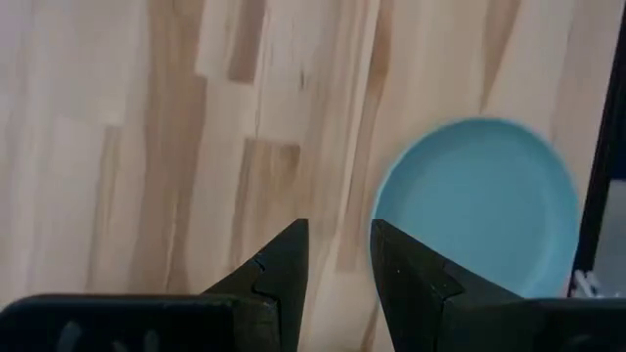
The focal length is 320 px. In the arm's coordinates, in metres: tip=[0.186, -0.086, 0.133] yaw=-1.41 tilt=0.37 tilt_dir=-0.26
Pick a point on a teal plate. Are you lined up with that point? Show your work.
Teal plate: at (476, 194)
Going straight down, the gripper lands at: (300, 199)
Offset right in the picture ~ 0.155 m
Offset up in the picture ~ 0.002 m
Picture right, in the arm's axes = (cos(yaw), sin(yaw)) = (cos(-1.41), sin(-1.41)) = (0.160, -0.987)
Picture up, in the arm's axes = (-sin(yaw), cos(yaw)) = (0.987, 0.160)
Move = offset right * picture right + offset up * picture up = 0.155 * (0.160, -0.987) + 0.002 * (0.987, 0.160) = (0.027, -0.153) m
Target = tip + move = (0.186, -0.086) + (0.027, -0.153) = (0.213, -0.239) m
Distance to move = sqrt(0.027**2 + (-0.153)**2) = 0.155 m
Lined up (within 0.02 m)? 0.155 >= 0.02, so no
